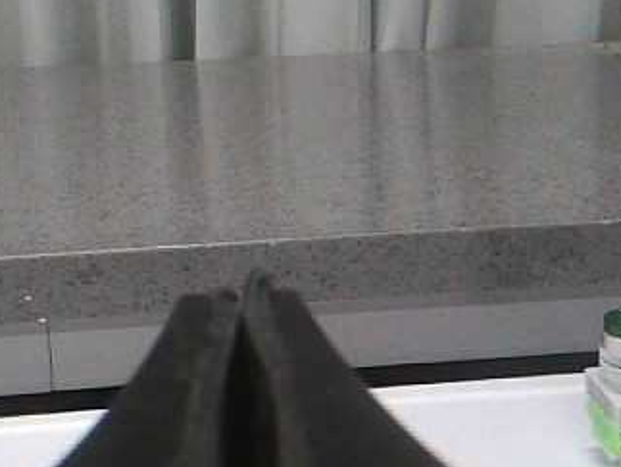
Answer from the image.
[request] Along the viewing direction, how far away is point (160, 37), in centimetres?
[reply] 107.8
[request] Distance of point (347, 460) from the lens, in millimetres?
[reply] 77
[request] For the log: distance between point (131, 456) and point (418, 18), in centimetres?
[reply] 109.8
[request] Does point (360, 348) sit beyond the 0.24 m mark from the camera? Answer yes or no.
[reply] yes
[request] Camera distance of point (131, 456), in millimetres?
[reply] 77
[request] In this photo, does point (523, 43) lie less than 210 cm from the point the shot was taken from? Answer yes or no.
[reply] yes
